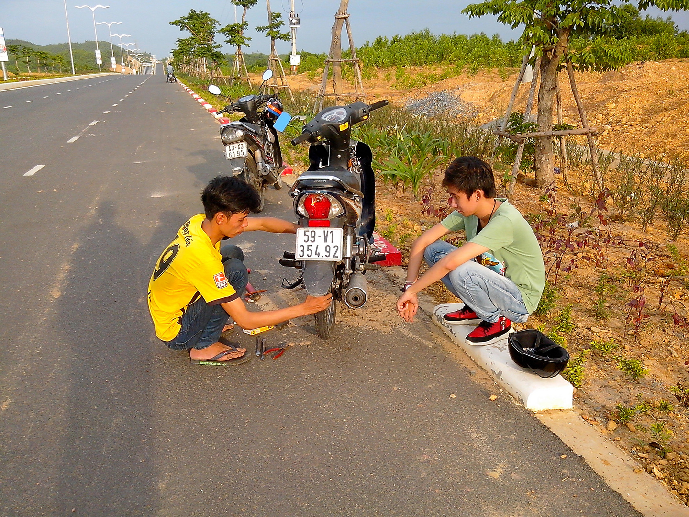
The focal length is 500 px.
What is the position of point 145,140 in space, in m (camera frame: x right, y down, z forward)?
(-4.61, -2.74, 11.69)

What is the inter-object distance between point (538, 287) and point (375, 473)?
1.62 meters

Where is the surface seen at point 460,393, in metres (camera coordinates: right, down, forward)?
(0.68, 0.78, 2.94)

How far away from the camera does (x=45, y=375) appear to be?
10.1 ft

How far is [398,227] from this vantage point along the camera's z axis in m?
5.83

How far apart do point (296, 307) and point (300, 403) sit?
1.80 ft

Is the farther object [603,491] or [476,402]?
[476,402]

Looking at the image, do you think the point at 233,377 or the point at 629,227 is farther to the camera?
the point at 629,227

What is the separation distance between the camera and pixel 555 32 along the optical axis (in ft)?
21.5

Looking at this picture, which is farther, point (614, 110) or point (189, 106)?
point (189, 106)

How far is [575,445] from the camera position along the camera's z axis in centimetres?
252

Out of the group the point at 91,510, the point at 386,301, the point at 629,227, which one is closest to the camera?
the point at 91,510

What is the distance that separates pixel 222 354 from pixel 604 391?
7.59 feet

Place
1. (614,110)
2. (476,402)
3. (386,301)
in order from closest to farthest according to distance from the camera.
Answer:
1. (476,402)
2. (386,301)
3. (614,110)

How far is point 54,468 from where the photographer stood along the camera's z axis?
235cm

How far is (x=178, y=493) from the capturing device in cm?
223

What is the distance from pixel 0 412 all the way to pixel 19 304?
1456mm

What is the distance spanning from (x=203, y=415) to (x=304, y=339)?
973mm

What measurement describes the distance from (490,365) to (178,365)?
6.39 ft

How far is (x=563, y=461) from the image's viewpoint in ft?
7.94

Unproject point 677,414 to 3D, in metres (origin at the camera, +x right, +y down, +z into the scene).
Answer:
(1.83, 0.86, 2.77)

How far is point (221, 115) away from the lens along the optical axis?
52.7 ft

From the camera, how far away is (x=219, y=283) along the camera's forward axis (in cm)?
285
